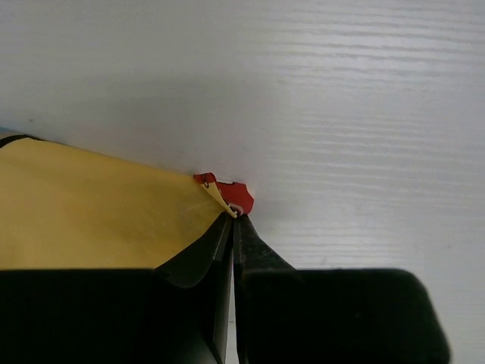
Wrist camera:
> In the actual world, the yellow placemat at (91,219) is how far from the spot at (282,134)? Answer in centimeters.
10.2 centimeters
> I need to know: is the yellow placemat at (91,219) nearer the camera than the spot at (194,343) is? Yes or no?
no
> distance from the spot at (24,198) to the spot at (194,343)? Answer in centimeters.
13.0 centimeters
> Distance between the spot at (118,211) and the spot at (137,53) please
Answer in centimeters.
7.3 centimeters
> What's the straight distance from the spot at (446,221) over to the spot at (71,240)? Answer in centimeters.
18.9 centimeters
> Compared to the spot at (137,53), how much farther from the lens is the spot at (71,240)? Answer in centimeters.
2.3 centimeters
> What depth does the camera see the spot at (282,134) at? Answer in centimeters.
13.6 centimeters
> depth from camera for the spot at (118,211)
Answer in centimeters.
14.3 centimeters
